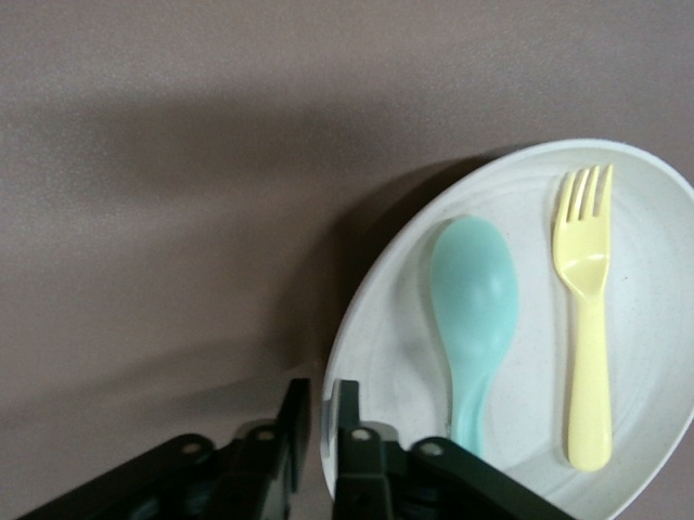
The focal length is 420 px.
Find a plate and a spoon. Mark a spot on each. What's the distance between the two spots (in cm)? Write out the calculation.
Plate: at (390, 347), depth: about 17.0 cm
Spoon: at (474, 304), depth: about 16.1 cm
Gap across the image: about 3.6 cm
Depth gap = 17.0 - 16.1 = 0.9 cm
Straight-line distance = sqrt(gap across the image^2 + depth gap^2) = sqrt(3.6^2 + 0.9^2) = 3.7 cm
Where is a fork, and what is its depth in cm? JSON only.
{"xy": [586, 326], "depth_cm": 19.3}
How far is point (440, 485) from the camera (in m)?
0.100
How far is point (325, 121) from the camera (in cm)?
14.5
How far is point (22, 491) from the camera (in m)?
0.144
